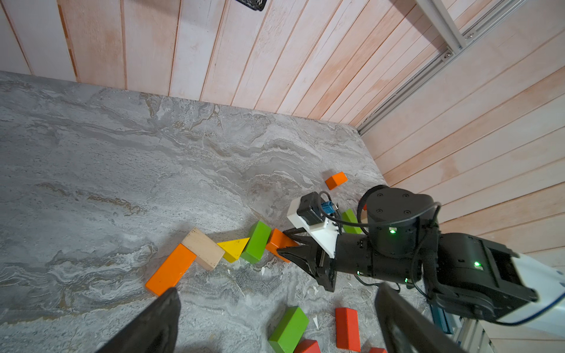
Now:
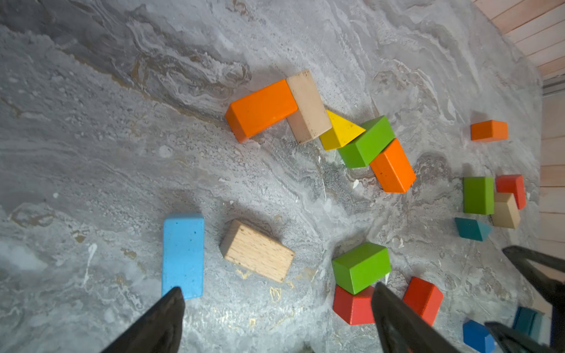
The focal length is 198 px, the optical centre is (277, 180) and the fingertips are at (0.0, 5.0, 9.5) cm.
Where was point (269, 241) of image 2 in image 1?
out of view
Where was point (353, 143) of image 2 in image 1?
[244, 251]
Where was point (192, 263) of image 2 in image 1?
out of view
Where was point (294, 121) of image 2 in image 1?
[198, 261]
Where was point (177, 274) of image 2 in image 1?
out of view
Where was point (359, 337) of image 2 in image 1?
out of view
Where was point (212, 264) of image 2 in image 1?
out of view
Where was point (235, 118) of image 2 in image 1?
[151, 291]
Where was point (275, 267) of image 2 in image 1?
out of view
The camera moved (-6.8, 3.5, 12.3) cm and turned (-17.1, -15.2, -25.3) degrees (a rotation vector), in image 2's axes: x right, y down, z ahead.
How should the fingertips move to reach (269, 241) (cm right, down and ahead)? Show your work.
Same point in image 1: out of view, so can't triangulate
Depth ≈ 17.2 cm
Right of the camera ≈ -0.7 cm
Down from the camera ≈ 5.0 cm
Offset = (right, down, depth) - fingertips = (-0.7, 5.0, 17.2) - (0.0, 5.0, 9.5) = (-0.7, 0.0, 7.7) cm
Between the fingers? no
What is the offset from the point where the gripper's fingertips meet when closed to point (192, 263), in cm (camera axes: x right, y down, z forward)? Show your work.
Same point in image 1: out of view, so can't triangulate
Depth ≈ 14.9 cm
Right of the camera ≈ -6.4 cm
Down from the camera ≈ 5.9 cm
Offset = (right, down, depth) - fingertips = (-6.4, 5.9, 14.9) - (0.0, 5.0, 9.5) = (-6.4, 0.9, 5.4) cm
Between the fingers? no
